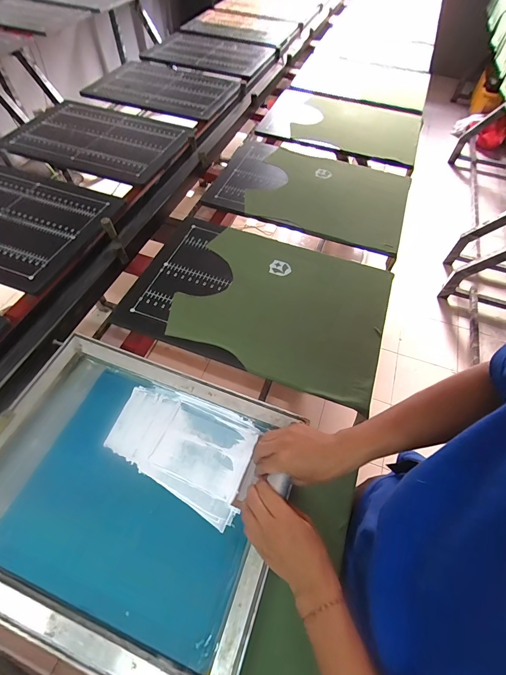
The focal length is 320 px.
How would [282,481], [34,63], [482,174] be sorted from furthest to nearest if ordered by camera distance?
1. [482,174]
2. [34,63]
3. [282,481]

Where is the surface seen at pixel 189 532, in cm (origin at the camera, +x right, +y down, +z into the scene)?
(-10.3, 31.4, 51.1)

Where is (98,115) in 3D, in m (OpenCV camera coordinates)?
(-0.570, -0.817, 1.167)

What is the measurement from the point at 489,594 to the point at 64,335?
0.769m

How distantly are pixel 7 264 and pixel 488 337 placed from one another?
2.071 metres

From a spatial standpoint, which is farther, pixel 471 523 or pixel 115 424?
pixel 115 424

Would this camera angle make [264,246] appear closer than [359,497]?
No

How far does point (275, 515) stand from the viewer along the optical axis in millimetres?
413

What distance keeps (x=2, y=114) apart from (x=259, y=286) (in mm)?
2179

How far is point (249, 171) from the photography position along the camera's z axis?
3.355ft

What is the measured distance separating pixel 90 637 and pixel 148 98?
5.278 feet

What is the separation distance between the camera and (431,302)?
1.739 metres

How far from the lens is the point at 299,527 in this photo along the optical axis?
40.6 centimetres

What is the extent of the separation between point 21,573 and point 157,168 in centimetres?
113.3

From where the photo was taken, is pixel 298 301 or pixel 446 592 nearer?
pixel 446 592

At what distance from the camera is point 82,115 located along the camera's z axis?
3.807ft

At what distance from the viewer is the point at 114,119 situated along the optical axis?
3.840 ft

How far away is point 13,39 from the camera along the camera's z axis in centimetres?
150.0

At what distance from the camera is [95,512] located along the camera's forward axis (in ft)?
1.696

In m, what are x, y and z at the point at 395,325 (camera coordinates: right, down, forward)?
(0.742, -0.065, 1.649)

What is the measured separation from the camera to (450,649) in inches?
10.01

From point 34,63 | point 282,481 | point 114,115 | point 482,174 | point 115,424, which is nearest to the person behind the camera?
point 282,481

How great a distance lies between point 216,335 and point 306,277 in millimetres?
285
